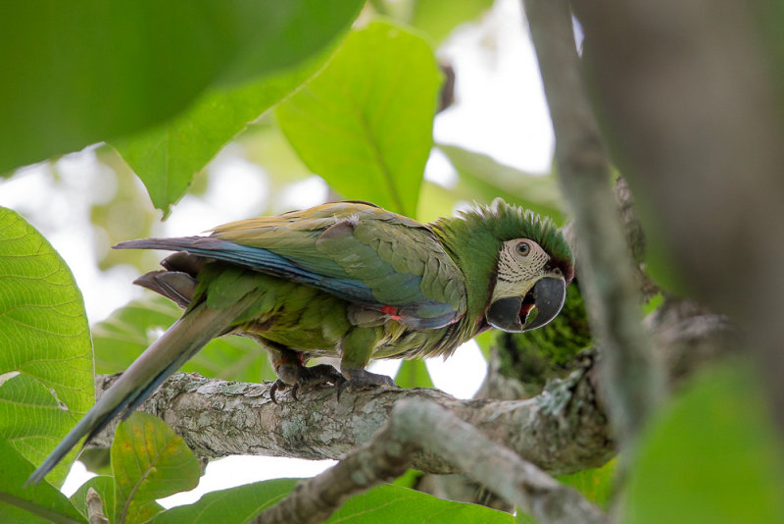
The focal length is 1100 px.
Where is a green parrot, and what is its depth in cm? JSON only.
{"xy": [342, 293], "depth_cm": 73.9}
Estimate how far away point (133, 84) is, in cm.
47.2
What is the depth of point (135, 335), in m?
0.86
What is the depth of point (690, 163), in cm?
35.2
